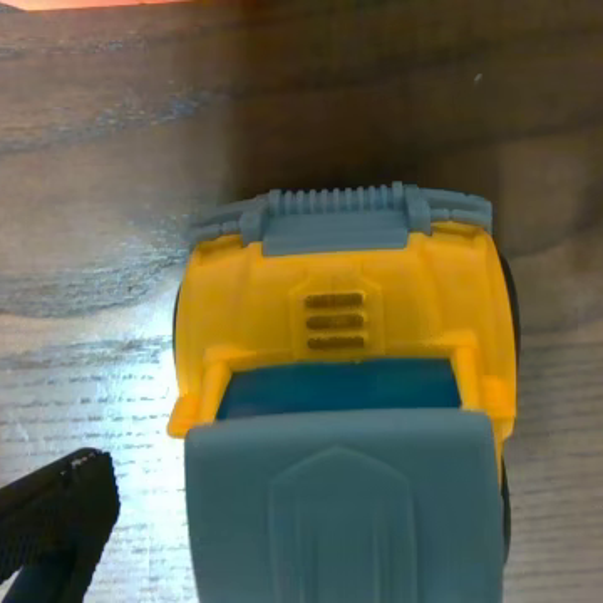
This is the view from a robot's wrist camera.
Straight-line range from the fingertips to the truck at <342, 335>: 0.03 meters.
